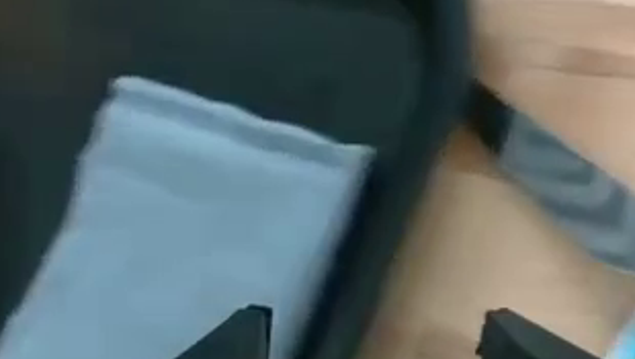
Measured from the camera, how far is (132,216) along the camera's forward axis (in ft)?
0.789

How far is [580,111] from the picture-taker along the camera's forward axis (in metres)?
0.184

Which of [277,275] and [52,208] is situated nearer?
[277,275]

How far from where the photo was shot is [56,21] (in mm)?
330

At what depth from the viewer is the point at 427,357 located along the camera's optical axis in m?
0.183

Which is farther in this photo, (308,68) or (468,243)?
(308,68)

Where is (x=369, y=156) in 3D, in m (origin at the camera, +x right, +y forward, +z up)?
(0.016, 0.205, 0.006)

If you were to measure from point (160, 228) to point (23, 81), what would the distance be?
0.144m

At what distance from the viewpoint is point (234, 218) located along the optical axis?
0.717 feet

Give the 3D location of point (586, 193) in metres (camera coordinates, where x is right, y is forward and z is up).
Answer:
(0.071, 0.175, -0.004)

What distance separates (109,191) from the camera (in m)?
0.249

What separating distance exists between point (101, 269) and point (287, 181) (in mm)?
81

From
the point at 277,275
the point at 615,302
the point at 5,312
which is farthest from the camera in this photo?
the point at 5,312

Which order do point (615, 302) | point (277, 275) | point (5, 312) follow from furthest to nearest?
1. point (5, 312)
2. point (277, 275)
3. point (615, 302)

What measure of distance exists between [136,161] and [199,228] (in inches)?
1.60

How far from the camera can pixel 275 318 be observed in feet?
0.654

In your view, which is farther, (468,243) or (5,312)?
(5,312)

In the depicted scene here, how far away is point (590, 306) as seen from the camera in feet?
0.544

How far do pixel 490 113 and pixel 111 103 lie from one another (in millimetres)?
142

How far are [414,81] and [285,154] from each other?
0.046 metres

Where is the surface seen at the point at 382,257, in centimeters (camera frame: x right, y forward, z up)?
(1.7, 17.9, -2.1)

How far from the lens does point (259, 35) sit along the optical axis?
25.4cm

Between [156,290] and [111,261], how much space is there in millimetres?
25
